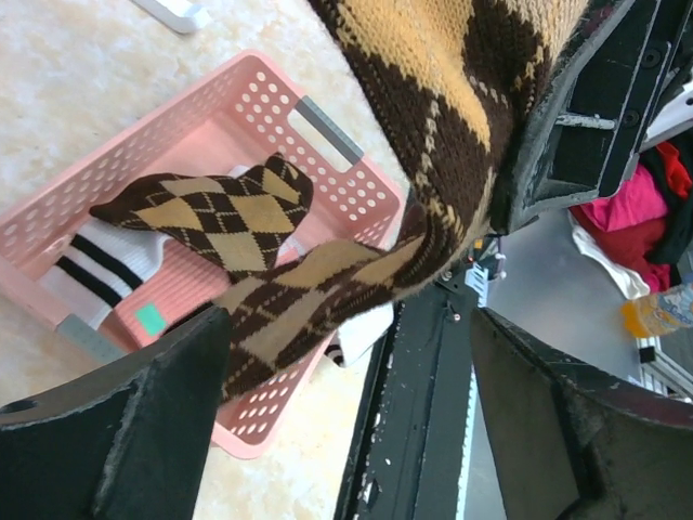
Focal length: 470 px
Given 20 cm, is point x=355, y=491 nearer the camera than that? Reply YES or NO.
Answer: NO
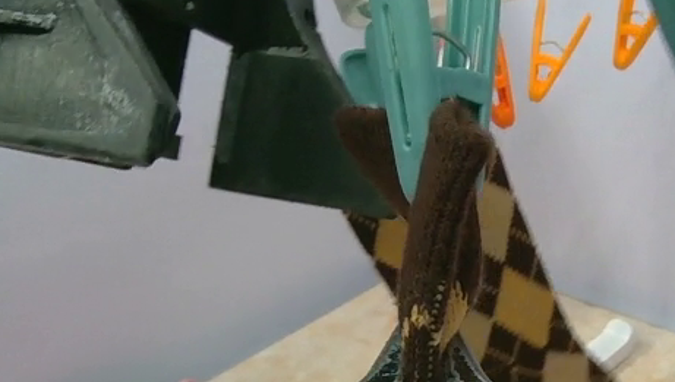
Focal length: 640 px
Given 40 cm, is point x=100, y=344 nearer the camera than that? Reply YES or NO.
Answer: NO
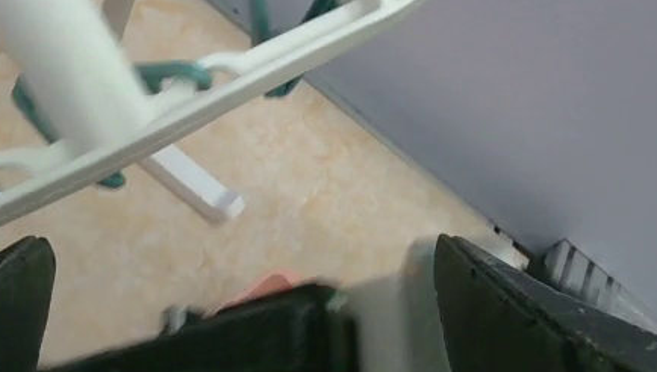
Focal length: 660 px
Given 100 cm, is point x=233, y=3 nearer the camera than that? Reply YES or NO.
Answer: YES
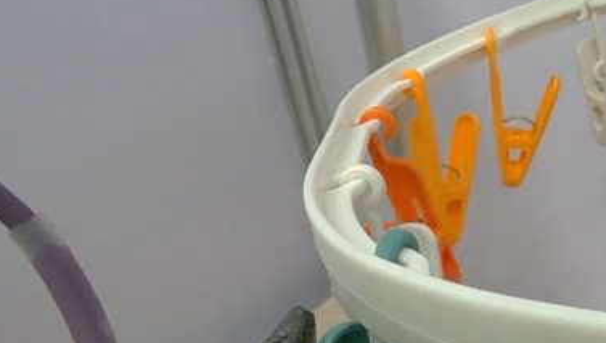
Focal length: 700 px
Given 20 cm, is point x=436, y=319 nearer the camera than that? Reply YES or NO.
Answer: YES
